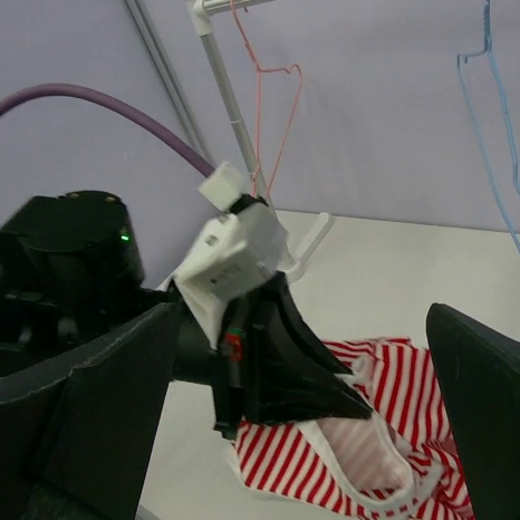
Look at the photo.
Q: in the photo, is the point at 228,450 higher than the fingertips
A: No.
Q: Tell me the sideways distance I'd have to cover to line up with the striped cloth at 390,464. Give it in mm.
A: 54 millimetres right.
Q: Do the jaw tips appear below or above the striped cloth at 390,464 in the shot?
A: Above.
